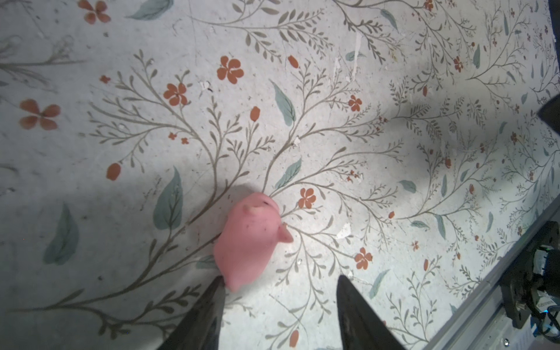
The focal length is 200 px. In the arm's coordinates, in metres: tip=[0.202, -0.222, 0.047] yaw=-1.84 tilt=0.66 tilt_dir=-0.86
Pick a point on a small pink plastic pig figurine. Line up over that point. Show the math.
Small pink plastic pig figurine: pixel (253, 231)
Going straight down, the gripper lands at: (267, 275)
Offset right in the picture ≈ -0.009 m
Offset up in the picture ≈ 0.025 m
Picture right, in the arm's axes = (cos(yaw), sin(yaw)) = (cos(-1.84), sin(-1.84)) = (-0.266, -0.964)
Picture up, in the arm's axes = (-sin(yaw), cos(yaw)) = (0.964, -0.266)
Move = offset right · picture right + offset up · picture up = -0.009 · (-0.266, -0.964) + 0.025 · (0.964, -0.266) = (0.026, 0.002) m
Goal = tip + move = (0.202, -0.222) + (0.026, 0.002) = (0.228, -0.220) m
Length of the move = √(0.026² + 0.002²) = 0.026 m
Already lined up (within 0.02 m)? 0.026 ≥ 0.02, so no
